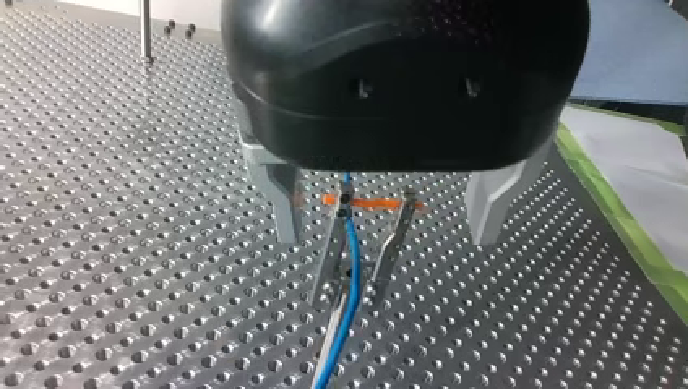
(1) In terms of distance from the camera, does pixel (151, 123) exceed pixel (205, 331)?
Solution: Yes
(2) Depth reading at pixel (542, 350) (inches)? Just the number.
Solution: 14.5
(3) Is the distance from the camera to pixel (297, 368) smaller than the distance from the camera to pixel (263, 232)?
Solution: Yes
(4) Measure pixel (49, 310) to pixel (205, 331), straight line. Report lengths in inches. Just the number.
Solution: 3.7
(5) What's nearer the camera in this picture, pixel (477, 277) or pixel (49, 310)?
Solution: pixel (49, 310)
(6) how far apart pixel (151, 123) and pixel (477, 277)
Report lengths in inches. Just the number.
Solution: 13.9
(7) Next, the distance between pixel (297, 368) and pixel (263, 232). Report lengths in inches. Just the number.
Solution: 5.2
